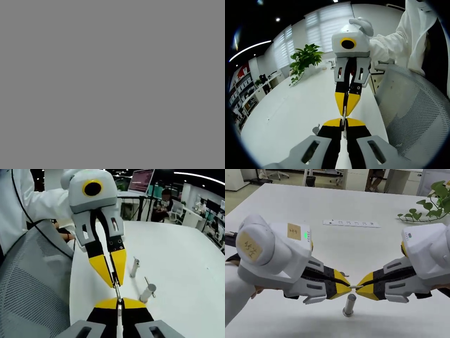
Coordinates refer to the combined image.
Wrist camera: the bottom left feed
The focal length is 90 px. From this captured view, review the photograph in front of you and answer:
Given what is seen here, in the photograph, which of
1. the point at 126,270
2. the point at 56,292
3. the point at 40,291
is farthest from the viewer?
the point at 126,270

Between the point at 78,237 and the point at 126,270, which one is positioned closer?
the point at 78,237

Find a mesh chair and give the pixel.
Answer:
[26, 290]

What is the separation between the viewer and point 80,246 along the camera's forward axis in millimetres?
129

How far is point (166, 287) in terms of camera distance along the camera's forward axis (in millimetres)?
233

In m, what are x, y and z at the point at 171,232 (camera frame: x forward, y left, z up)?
(0.524, -0.390, 0.145)

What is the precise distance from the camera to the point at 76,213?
13.9cm

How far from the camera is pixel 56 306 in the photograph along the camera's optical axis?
0.185 metres

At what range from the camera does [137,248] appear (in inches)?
14.47

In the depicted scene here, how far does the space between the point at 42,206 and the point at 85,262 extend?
0.754 feet

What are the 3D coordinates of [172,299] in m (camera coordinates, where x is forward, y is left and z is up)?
(0.201, -0.166, -0.127)

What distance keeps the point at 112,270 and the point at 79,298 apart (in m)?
0.127

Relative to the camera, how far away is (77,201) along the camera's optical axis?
4.49 inches

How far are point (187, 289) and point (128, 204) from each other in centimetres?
210.9

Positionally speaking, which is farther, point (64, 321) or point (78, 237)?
point (64, 321)

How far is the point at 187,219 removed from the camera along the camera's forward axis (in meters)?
2.276

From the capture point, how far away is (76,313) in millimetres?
176

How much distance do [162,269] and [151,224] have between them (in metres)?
0.407
